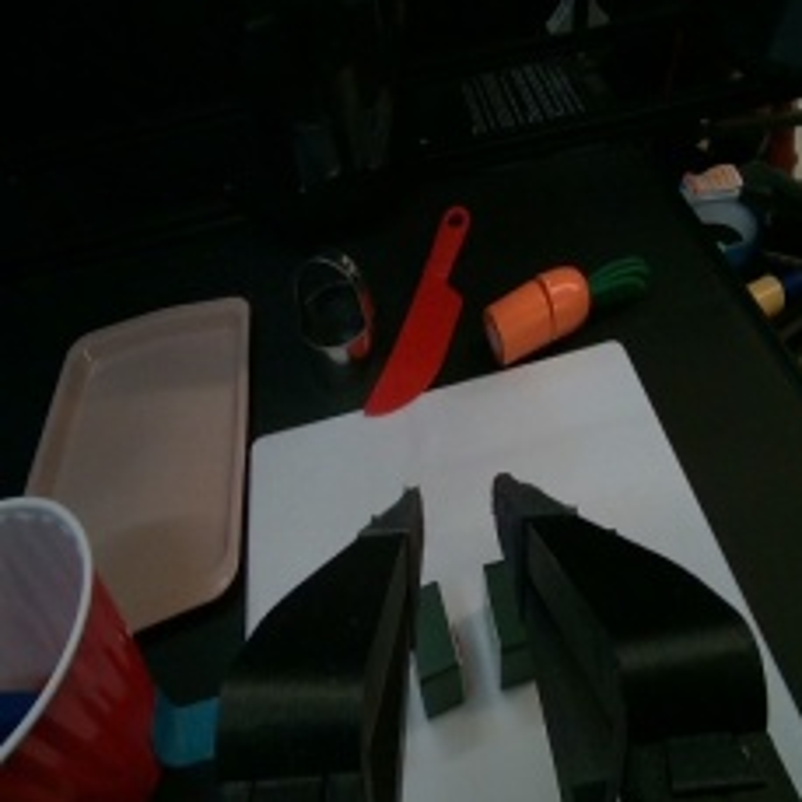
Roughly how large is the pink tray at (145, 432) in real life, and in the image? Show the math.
True span ≈ 20.0 cm
Opposite edges: (138, 320), (138, 628)
Span in pixels = 628 - 320 = 308 px
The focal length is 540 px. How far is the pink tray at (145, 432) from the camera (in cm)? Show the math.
Depth = focal length · true span / span in pixels = 540 · 20.0 / 308 = 35.1 cm
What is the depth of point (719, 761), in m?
0.069
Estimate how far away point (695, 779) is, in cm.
6.8
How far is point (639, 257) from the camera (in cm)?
37.7
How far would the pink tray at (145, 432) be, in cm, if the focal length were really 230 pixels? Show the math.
Depth = focal length · true span / span in pixels = 230 · 20.0 / 308 = 14.9 cm
